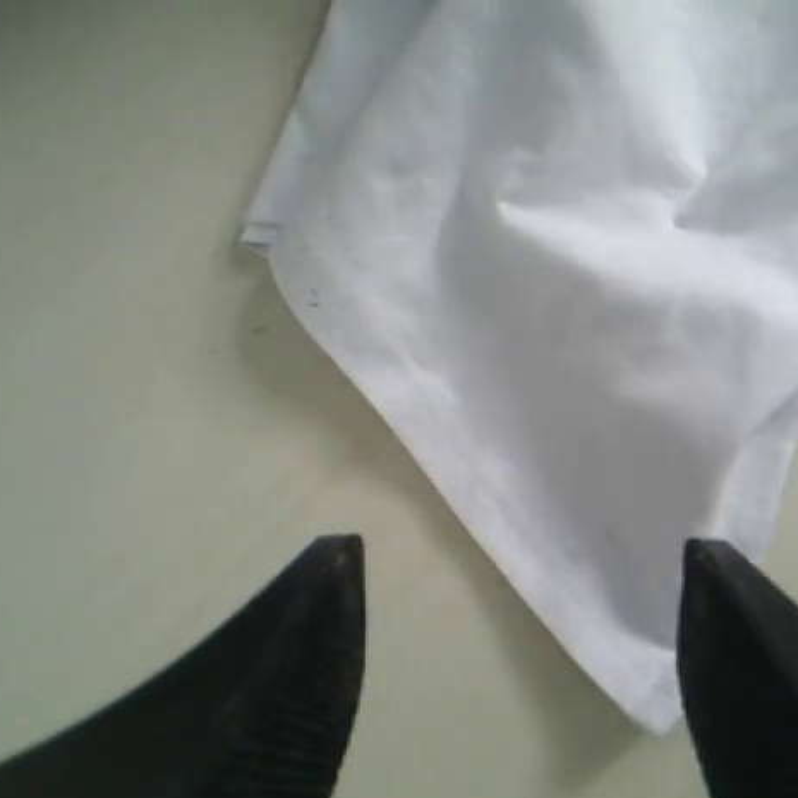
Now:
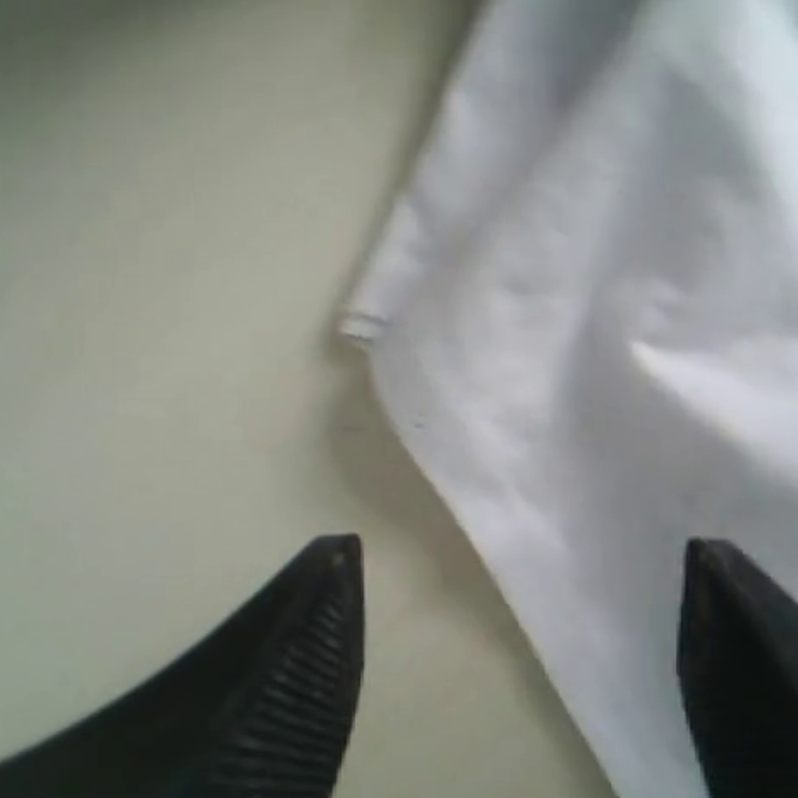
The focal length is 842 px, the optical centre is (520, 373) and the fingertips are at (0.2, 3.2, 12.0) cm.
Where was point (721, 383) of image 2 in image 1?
[577, 231]
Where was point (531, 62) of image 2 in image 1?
out of view
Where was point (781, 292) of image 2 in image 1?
[623, 147]
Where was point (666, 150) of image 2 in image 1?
[511, 28]
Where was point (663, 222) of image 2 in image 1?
[515, 93]
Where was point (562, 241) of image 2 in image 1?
[429, 120]
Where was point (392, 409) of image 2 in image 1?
[290, 298]
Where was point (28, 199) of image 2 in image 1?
out of view
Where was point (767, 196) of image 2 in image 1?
[603, 61]
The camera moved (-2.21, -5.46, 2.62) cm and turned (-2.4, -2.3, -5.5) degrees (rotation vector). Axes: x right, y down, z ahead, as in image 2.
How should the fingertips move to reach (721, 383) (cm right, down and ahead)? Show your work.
In image 1: (577, 231)
Lens distortion: small
With the camera's turn undone = (577, 231) rotated by (2.4, 2.3, 5.5) degrees = (627, 202)
Shift in y = 202 − 383 = -181 px
Pixels from centre = 202 − 373 = -171 px
Depth = (focal length × move down − pixels from centre × move ahead) / shift = (842 × (-5.46) − (-171) × 2.62) / (-181) = (-4597.32 − (-448.02)) / (-181) = -4149.3 / (-181) = 22.9 cm
Right of the camera = (x − centre x) × depth / focal length = (721 − 520) × 22.9 / 842 = 5.5 cm
Down from the camera = (y − centre y) × depth / focal length = (383 − 373) × 22.9 / 842 = 0.3 cm
Offset = (right, down, depth) − fingertips = (5.5, 0.3, 22.9) − (0.2, 3.2, 12.0) = (5.3, -2.9, 10.9) cm
If I closed now, would that point be between the fingertips? no
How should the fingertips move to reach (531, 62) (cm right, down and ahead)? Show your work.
In image 1: out of view, so can't triangulate
Depth by eye ≈ 26.1 cm
Right of the camera = (x − centre x) × depth / focal length = (531 − 520) × 26.1 / 842 = 0.3 cm
Down from the camera = (y − centre y) × depth / focal length = (62 − 373) × 26.1 / 842 = -9.6 cm
Offset = (right, down, depth) − fingertips = (0.3, -9.6, 26.1) − (0.2, 3.2, 12.0) = (0.1, -12.8, 14.1) cm
If I closed now, would that point be between the fingertips? no
